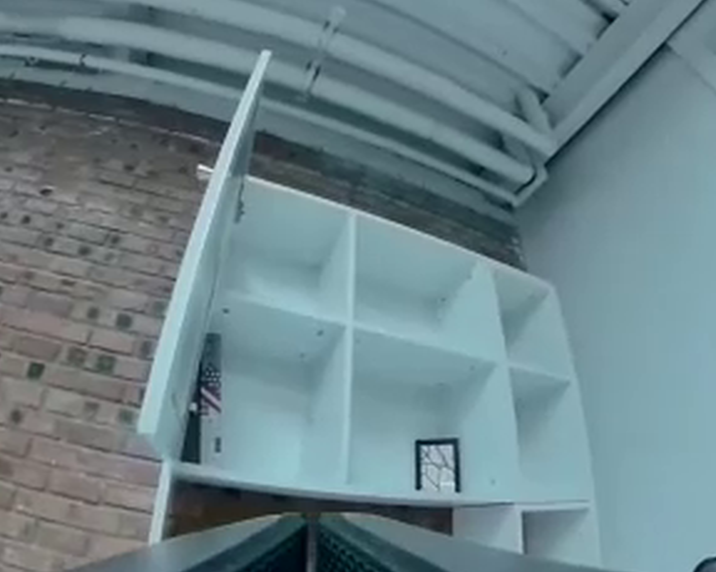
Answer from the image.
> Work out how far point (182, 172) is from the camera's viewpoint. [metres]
1.15 m.
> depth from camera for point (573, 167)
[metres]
1.62 m.
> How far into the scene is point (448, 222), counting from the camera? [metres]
1.64 m.
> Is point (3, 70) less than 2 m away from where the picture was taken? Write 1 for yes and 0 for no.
1
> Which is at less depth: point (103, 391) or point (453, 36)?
Point (103, 391).
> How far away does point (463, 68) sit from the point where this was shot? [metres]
1.61 m.
